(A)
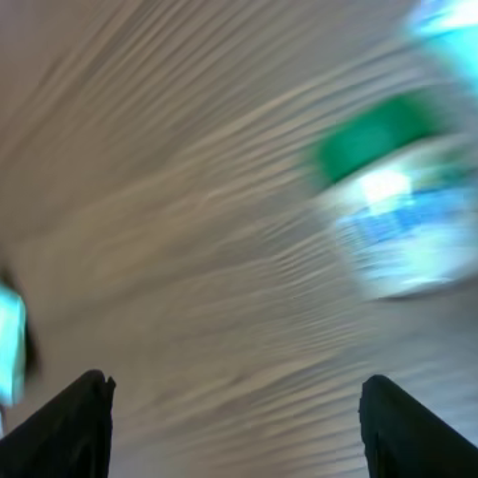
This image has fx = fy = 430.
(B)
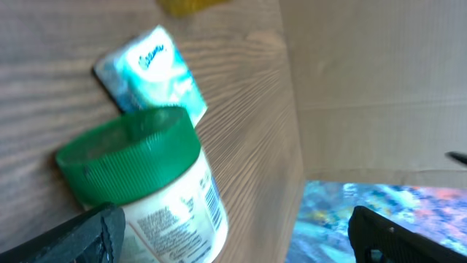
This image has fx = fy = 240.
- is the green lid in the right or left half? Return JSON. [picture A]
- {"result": "right"}
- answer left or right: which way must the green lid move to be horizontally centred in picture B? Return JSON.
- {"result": "right"}
